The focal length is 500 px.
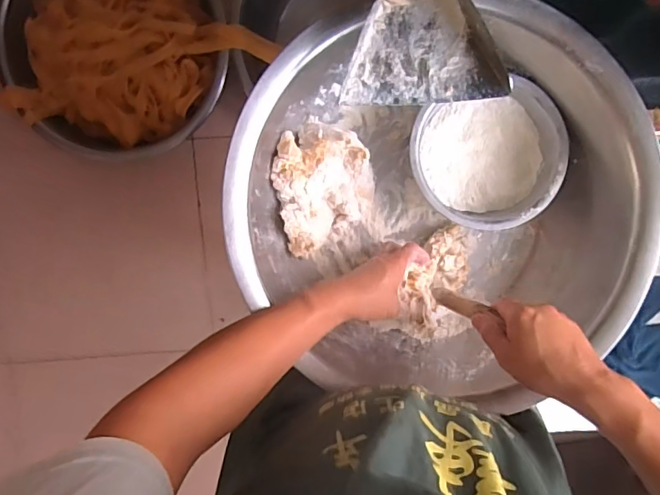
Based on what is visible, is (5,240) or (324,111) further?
(5,240)

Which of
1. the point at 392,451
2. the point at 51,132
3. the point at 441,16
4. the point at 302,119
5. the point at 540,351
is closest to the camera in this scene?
the point at 392,451

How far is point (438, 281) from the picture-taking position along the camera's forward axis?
2.108 ft

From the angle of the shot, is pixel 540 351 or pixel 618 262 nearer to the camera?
pixel 540 351

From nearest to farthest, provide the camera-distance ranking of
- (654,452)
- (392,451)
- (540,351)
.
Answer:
(392,451) < (654,452) < (540,351)

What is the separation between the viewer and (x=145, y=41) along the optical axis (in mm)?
1142

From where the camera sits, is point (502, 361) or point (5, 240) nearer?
point (502, 361)

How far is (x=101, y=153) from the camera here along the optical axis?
132.9cm

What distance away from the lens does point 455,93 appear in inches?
19.05

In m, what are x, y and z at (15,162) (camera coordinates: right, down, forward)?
(-0.840, -0.229, 1.363)

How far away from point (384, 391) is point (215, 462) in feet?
0.761

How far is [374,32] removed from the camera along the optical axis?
1.657 feet

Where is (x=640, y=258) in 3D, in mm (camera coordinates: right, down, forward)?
(336, 12, 530)

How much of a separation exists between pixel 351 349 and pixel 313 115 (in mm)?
292

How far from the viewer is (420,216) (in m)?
0.671

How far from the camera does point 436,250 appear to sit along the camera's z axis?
639 mm

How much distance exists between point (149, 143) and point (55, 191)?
0.324 m

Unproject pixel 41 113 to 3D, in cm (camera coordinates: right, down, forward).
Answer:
(-69.4, -32.2, 122.3)

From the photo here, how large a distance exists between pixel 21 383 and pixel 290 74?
139.3cm

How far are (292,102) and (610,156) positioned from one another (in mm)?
366

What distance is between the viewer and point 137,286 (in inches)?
60.10

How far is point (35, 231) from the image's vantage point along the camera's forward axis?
1433mm

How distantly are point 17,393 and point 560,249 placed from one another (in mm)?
1526
